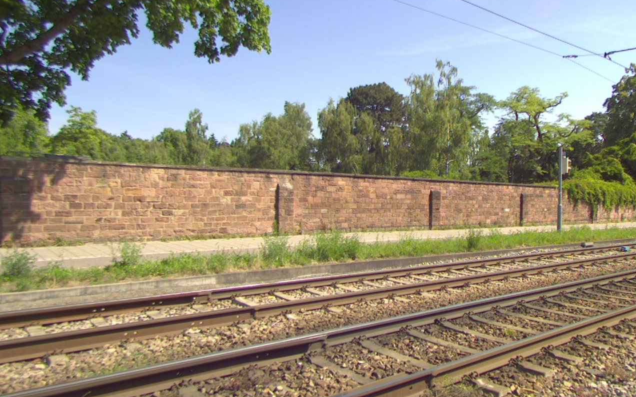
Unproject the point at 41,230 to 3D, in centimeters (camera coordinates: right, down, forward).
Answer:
(-653, 76, 1243)

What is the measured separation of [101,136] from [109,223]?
6651 cm

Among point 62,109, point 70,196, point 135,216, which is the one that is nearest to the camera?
point 70,196

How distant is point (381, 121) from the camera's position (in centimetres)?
6348

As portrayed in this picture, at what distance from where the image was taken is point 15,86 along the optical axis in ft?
56.3

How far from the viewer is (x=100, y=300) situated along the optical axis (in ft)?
24.3

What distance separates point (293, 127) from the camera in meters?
70.9

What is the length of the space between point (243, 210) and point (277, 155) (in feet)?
175

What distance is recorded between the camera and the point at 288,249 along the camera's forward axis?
11.4 m

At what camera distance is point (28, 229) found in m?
12.3

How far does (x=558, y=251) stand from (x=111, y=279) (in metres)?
11.7

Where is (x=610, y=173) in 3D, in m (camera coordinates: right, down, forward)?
(20.19, -1.68, 32.70)

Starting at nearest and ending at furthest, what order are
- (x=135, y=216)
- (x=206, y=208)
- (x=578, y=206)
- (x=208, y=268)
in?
(x=208, y=268) → (x=135, y=216) → (x=206, y=208) → (x=578, y=206)

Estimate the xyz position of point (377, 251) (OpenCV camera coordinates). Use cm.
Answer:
(138, 117, 1130)

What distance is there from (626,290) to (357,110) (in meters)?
56.9

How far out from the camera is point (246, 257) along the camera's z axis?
9.68 meters

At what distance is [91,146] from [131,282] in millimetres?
61471

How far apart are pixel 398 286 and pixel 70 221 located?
348 inches

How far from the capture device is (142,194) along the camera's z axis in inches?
543

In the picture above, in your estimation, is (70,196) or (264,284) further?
(70,196)

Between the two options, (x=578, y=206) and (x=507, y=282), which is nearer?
(x=507, y=282)

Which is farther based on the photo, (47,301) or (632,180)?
(632,180)

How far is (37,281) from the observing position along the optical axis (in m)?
7.57
